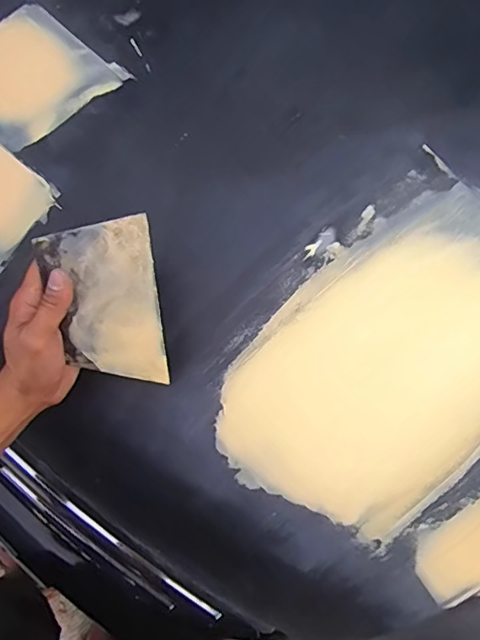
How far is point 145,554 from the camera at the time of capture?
1.753ft

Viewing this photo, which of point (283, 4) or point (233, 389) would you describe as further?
point (283, 4)

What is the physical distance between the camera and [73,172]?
516mm

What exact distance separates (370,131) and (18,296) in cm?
36.1

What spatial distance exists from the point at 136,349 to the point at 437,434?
27.5 cm

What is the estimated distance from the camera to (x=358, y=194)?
1.598 ft

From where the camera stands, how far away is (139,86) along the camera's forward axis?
0.526 m

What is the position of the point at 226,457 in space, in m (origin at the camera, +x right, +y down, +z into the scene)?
(-0.012, 0.126, 0.468)

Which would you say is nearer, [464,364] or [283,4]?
[464,364]

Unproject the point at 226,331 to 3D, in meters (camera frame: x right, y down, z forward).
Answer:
(-0.013, 0.011, 0.478)

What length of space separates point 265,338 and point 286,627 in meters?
0.289

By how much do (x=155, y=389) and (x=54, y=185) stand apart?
23.0 cm

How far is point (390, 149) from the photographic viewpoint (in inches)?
19.60

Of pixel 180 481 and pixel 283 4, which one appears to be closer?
pixel 180 481

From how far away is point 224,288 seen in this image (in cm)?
48.7

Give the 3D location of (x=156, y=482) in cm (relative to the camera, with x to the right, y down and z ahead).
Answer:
(-8.0, 15.6, 49.1)

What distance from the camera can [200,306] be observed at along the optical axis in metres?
0.486

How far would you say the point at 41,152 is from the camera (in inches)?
20.64

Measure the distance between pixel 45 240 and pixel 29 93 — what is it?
1.015ft

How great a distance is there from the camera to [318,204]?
48.9 cm

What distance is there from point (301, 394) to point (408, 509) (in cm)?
13.4
